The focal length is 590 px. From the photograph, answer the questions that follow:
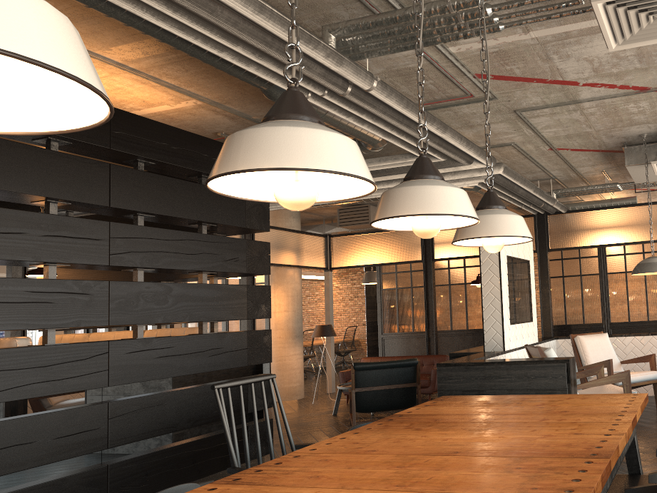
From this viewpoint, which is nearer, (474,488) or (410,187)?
(474,488)

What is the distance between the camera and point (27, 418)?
3.98 metres

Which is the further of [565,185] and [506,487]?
[565,185]

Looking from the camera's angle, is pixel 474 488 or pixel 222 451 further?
pixel 222 451

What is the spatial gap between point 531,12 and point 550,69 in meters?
1.34

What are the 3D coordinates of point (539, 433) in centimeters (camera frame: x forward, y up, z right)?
(208, -70, 75)

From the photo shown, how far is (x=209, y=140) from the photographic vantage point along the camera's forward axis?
17.3 ft

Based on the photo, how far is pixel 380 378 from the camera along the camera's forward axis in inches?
255

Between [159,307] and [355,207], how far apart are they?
222 inches

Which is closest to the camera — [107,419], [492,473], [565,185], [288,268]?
[492,473]

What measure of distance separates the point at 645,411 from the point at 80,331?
13171 mm

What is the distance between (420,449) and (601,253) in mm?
8210

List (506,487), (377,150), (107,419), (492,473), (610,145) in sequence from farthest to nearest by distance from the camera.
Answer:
(610,145) → (377,150) → (107,419) → (492,473) → (506,487)

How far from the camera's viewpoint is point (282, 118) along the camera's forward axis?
4.56 ft

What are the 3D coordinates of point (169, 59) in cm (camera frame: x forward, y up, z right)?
(466, 128, -103)

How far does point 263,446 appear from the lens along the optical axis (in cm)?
543

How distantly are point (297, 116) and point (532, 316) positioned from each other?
6104 mm

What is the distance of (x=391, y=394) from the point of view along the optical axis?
21.2 feet

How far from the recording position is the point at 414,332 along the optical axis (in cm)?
1103

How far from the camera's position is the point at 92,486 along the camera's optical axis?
423cm

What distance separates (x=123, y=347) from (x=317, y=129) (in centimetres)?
353

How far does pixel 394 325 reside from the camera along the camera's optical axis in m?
11.3

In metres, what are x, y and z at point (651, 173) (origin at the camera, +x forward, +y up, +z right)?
(6.62, 0.93, 3.89)
